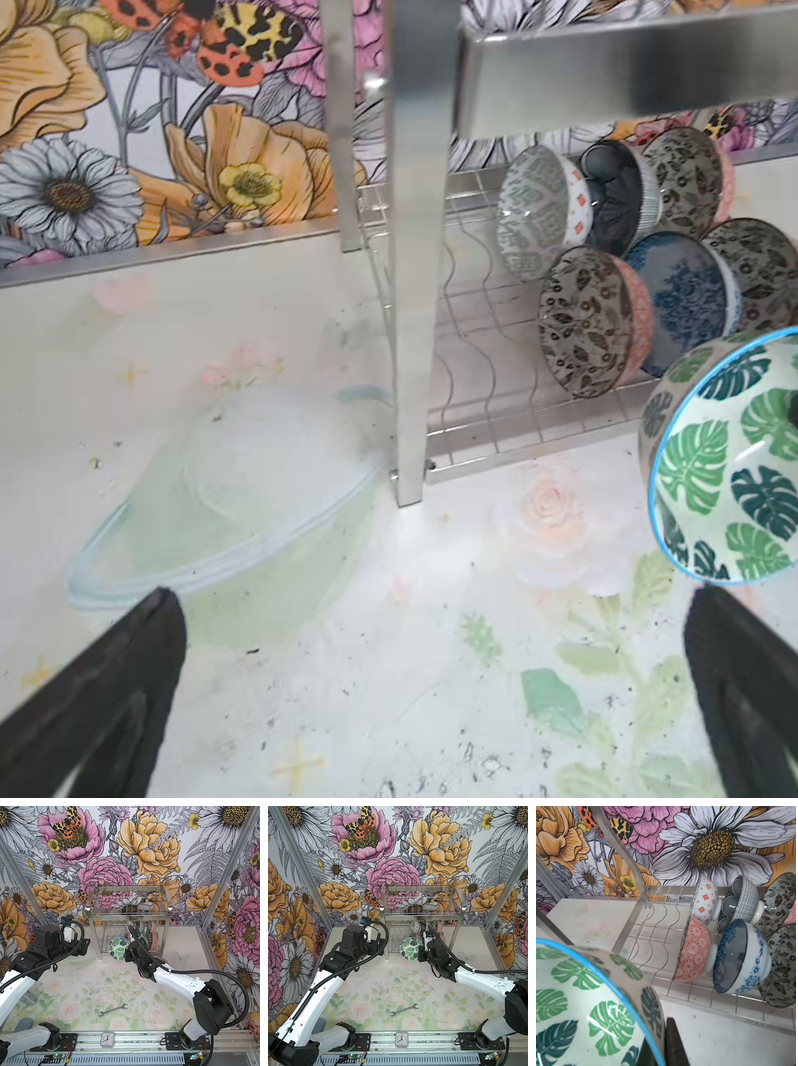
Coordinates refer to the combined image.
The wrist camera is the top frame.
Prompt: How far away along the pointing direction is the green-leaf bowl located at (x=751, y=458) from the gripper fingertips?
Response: 0.158 metres or so.

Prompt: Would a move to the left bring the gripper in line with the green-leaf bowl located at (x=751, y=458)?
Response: no

